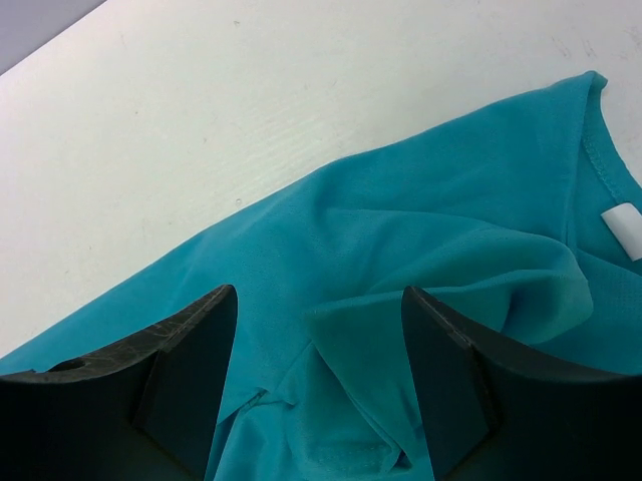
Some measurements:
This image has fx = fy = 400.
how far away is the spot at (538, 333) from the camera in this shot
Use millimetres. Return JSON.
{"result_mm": 167}

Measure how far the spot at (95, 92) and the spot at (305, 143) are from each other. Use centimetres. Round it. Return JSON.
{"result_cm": 20}

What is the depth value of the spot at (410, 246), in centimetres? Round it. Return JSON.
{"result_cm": 20}

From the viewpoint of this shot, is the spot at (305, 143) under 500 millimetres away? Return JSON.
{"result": true}

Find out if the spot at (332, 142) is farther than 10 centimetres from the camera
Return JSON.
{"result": true}

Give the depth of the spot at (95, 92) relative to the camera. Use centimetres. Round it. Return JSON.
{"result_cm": 32}

